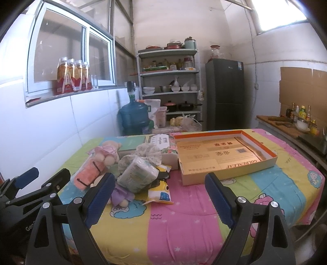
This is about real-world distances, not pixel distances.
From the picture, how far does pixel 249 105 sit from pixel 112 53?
2.211 m

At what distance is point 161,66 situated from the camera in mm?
2008

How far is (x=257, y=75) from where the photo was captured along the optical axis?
53.61 inches

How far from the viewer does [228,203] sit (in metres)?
0.065

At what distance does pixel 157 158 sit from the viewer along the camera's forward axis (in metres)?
0.283

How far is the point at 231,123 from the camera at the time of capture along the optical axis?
1855 mm

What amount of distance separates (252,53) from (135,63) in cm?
210.7

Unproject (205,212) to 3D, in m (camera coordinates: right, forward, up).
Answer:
(0.083, 0.193, -0.134)

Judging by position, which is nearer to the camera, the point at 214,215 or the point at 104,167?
the point at 214,215

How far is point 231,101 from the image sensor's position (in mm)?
1717

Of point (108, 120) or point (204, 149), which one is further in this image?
point (108, 120)

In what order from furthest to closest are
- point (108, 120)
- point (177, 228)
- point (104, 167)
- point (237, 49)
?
point (237, 49), point (108, 120), point (104, 167), point (177, 228)

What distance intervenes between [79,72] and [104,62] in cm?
61.4

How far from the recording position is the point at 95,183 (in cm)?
24.5

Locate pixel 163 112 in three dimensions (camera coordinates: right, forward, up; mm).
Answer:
(32, 1527, 330)

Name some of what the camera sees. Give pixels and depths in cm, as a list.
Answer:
- wrapped tissue pack (139, 173): 22.4 cm
- yellow-and-white pouch (160, 192): 22.6 cm
- crumpled floral cloth (149, 152): 29.2 cm
- table (183, 230): 16.7 cm
- printed tissue box (163, 142): 35.1 cm

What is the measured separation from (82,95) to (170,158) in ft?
1.906

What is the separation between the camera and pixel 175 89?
191.5cm
